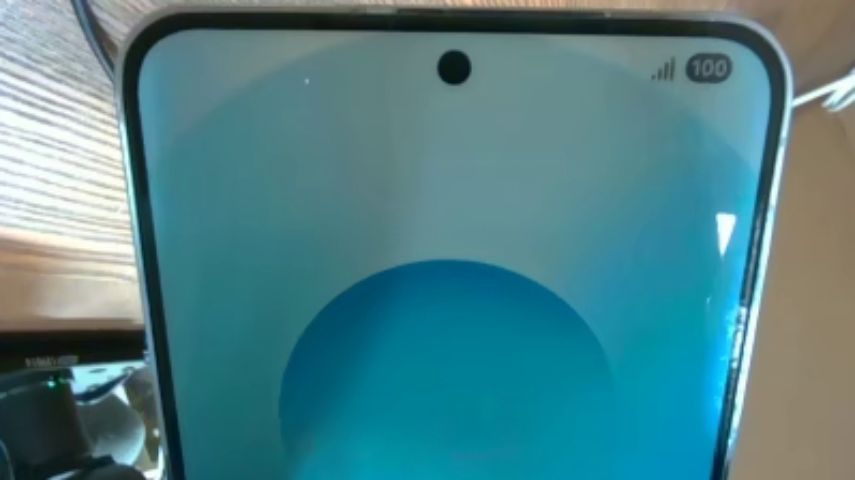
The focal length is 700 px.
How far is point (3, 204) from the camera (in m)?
0.290
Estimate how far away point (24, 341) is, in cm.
44.8
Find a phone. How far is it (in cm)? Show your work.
Location: (455, 191)
Endpoints: (151, 341), (751, 341)
Apparent size = 751 - 151 = 600 px
Actual size ~ 7.0 cm
Depth = focal length * actual size / apparent size = 700 * 7.0 / 600 = 8.2 cm
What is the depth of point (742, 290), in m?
0.078
